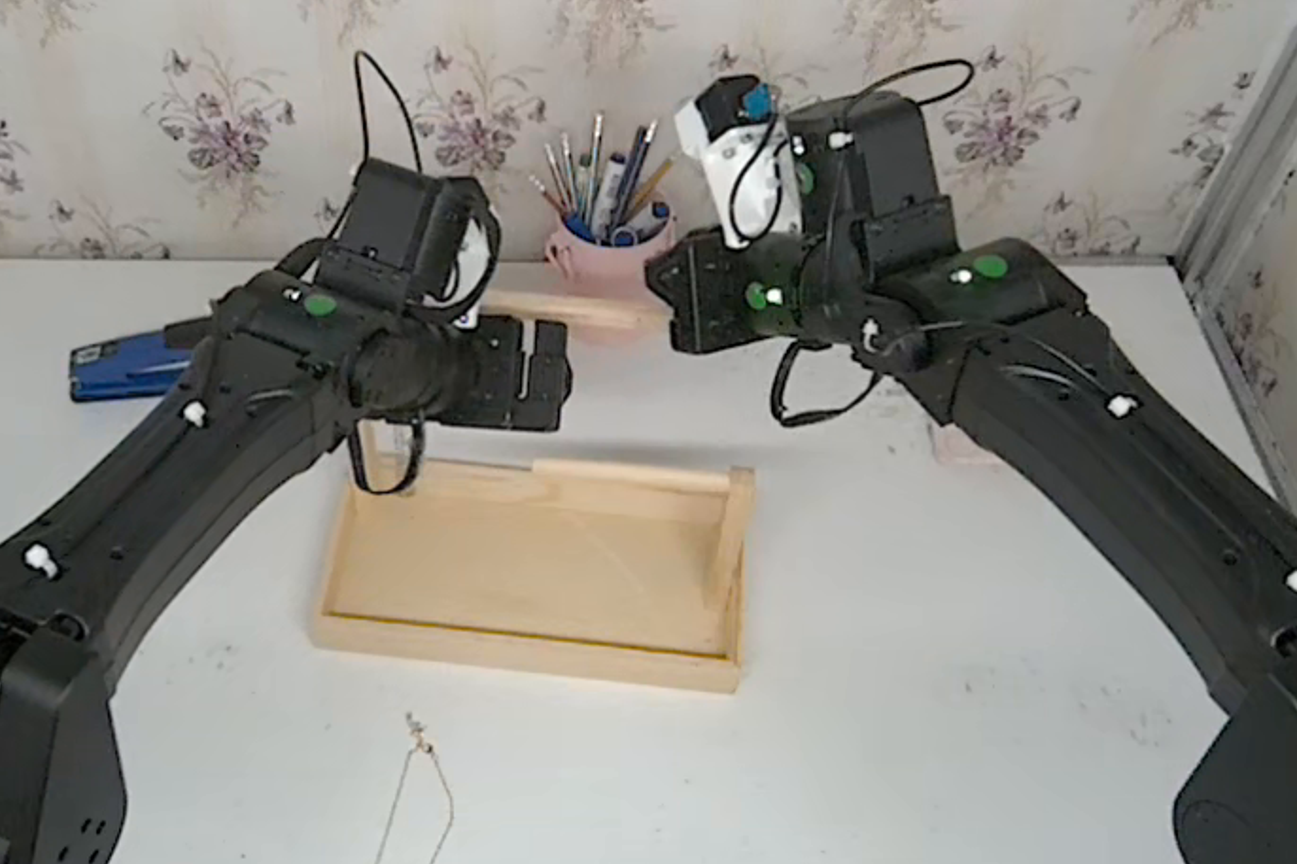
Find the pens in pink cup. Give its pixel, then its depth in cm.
(598, 193), 113.8 cm
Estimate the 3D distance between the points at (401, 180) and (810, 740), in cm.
50.4
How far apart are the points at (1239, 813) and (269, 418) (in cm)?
41.0
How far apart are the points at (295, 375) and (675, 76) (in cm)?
61.1
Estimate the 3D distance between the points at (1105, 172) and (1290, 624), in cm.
81.4
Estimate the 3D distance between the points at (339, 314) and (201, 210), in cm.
61.4
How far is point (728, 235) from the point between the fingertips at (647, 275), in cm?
11.5
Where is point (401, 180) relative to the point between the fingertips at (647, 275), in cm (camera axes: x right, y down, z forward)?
-14.0, -3.2, -16.6
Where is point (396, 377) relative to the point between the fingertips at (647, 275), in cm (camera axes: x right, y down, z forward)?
-14.1, 6.7, -19.6
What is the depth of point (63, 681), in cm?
47.7
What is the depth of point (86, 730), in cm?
48.7
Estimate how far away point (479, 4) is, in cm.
108.1
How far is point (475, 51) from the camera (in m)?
1.117
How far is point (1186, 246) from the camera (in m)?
1.257
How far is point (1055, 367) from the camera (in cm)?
57.7
